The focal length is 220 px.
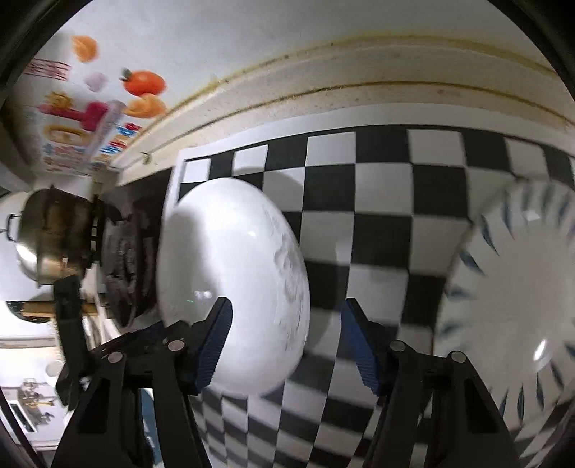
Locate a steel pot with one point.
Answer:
(54, 241)

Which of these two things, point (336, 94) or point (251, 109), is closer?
point (336, 94)

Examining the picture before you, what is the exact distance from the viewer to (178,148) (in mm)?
300

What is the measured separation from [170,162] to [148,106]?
0.11 metres

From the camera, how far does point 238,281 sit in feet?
0.70

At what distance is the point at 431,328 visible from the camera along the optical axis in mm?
125

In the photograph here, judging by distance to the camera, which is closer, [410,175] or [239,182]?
[410,175]

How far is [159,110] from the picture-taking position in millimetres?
241

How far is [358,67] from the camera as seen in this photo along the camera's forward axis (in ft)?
0.45

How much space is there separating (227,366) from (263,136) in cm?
24.2

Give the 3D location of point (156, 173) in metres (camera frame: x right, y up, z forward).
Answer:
(-0.234, 0.128, 0.332)

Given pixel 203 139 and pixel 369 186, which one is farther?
pixel 203 139

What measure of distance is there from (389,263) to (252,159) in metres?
0.16

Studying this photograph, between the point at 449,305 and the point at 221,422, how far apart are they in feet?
1.04

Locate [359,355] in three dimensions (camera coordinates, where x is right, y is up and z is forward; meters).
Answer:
(0.031, -0.047, 0.083)

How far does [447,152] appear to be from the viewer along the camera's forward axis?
121mm

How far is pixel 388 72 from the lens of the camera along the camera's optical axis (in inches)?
5.18

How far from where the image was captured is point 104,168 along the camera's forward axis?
0.48 meters

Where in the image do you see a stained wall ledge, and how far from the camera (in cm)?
[359,94], 15.7 cm
